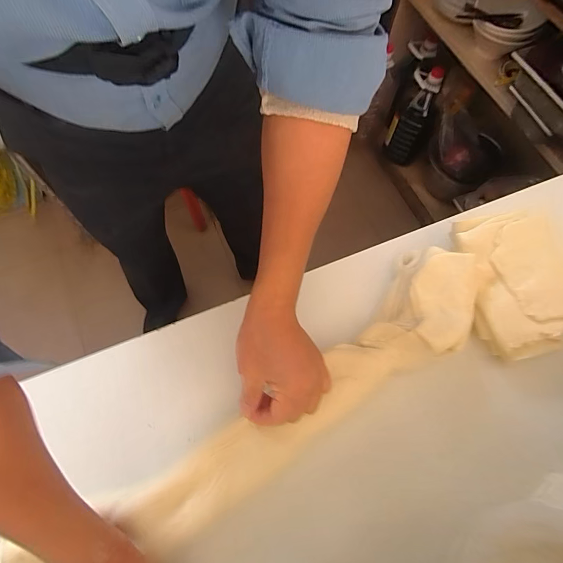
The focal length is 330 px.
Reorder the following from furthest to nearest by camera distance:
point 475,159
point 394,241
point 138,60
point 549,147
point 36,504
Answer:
point 475,159 → point 549,147 → point 394,241 → point 138,60 → point 36,504

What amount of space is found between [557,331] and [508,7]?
0.968 m

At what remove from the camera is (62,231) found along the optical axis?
4.148 ft

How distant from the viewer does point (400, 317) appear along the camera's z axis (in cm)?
41.3

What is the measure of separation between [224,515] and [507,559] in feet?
0.942

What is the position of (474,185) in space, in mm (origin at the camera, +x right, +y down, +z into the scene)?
(656, -320, 1187)

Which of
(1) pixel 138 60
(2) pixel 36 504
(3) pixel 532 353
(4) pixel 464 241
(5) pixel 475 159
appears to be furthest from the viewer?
(5) pixel 475 159

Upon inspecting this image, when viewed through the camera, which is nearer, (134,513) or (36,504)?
(36,504)

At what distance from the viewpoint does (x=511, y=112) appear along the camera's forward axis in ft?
2.920

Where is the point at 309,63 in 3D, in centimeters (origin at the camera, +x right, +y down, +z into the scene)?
(2.1, -17.1, 28.0)

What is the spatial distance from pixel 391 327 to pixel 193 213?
1024 mm

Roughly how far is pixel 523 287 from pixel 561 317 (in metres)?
0.053

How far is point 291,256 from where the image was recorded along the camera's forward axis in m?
0.324

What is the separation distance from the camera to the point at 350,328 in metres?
0.517

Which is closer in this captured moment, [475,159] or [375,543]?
[375,543]

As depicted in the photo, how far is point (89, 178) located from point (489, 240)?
0.558 meters

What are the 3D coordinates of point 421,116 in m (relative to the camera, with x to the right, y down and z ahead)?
(0.493, -0.576, 1.244)

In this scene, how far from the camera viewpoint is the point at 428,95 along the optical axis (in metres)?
1.179

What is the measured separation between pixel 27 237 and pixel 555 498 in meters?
1.484

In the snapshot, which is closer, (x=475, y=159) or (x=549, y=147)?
(x=549, y=147)

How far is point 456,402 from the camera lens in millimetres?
409

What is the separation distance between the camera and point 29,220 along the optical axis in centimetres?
120.2

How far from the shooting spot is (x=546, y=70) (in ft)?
2.683
